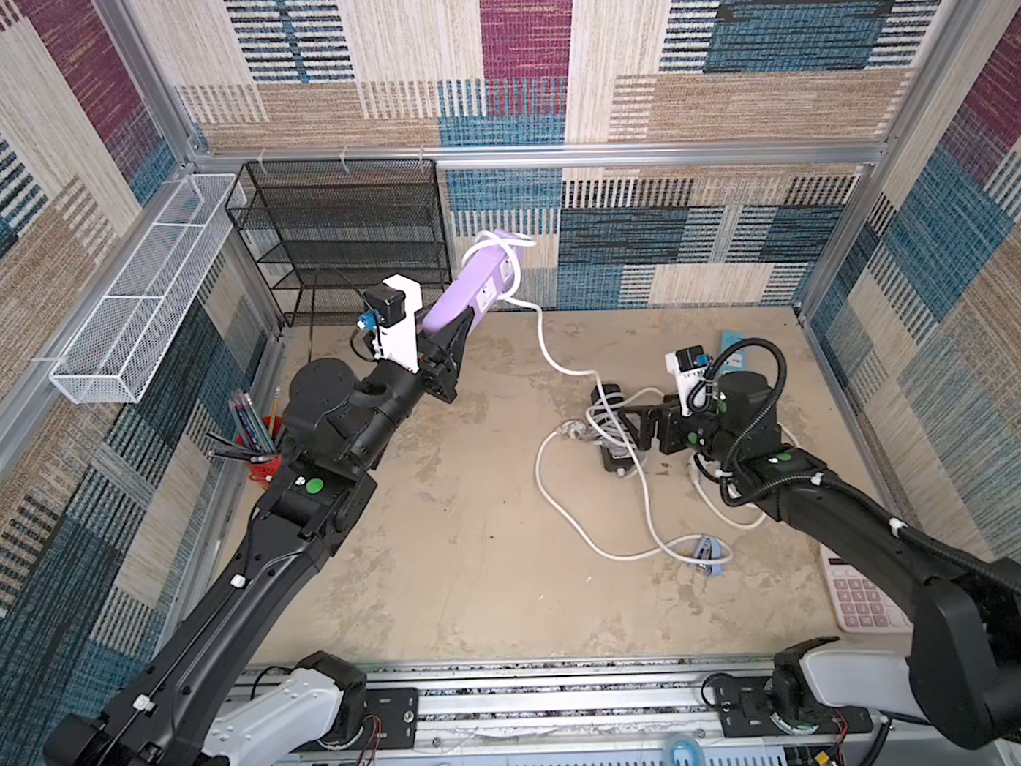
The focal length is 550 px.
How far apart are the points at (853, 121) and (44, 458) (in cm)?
127.9
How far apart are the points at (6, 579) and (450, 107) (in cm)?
85.2
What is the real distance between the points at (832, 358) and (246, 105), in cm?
121.2
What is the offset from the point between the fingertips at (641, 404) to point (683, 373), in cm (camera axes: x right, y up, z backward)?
3.6, 5.0, 9.8
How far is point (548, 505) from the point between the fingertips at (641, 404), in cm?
23.2
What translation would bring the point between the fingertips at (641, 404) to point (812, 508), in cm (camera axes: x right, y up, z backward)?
11.2, -8.8, 29.2
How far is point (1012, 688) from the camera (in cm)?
42.5
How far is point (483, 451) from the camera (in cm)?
102.3
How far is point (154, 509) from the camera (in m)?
0.858
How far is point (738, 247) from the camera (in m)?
1.152
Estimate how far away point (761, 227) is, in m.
1.114
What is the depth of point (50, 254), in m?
0.673
